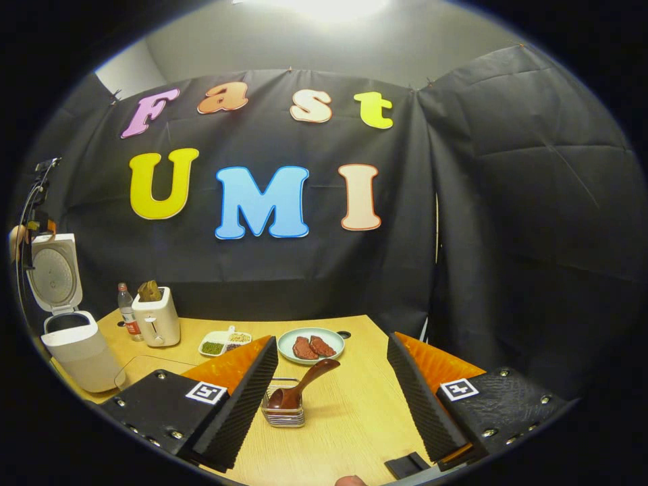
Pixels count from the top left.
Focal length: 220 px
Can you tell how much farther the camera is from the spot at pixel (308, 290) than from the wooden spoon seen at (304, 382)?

Close to 55.5 centimeters.

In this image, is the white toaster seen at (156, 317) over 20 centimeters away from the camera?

yes

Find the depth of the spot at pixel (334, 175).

About 86.1 centimeters from the camera.

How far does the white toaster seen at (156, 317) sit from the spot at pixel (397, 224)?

I get 98.1 centimeters.

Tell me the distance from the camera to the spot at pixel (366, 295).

Looks like 89.5 centimeters.

